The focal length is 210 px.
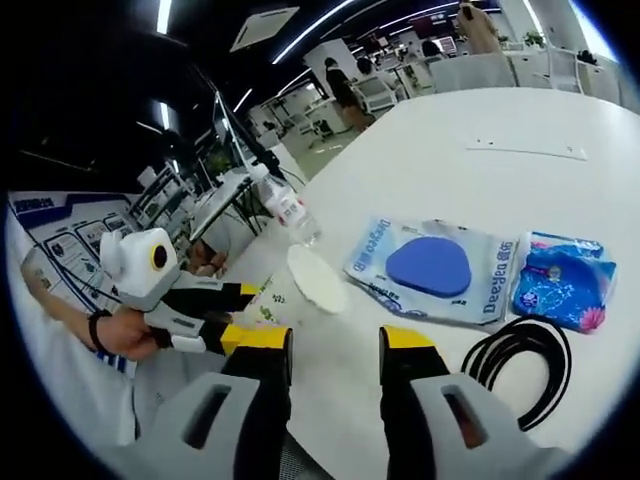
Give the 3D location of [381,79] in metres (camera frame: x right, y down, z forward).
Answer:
(0.657, -1.942, 2.066)

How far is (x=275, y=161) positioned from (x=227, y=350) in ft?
2.061

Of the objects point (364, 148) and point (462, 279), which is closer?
point (462, 279)

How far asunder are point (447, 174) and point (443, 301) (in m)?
0.248

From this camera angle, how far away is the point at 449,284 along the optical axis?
19.6cm

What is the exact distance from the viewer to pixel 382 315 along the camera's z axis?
226mm

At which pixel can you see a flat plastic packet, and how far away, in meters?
(430,269), 0.222 meters

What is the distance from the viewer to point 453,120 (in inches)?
18.54

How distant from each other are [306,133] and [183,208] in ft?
10.183

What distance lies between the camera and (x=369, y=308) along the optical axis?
24.4 centimetres

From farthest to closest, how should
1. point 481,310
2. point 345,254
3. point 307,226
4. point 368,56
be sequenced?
point 368,56 > point 307,226 > point 345,254 > point 481,310

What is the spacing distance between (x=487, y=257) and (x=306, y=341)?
244 millimetres

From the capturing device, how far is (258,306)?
0.512ft

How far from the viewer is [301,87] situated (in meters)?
4.205

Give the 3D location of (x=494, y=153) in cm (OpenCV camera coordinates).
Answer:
(32.3, -15.8, 29.5)

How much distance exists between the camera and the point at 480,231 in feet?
0.731

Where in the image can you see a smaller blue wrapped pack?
[562,279]

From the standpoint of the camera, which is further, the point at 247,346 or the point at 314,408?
the point at 314,408

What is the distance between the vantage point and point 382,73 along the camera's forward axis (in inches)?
79.85

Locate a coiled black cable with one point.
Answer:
(520, 360)
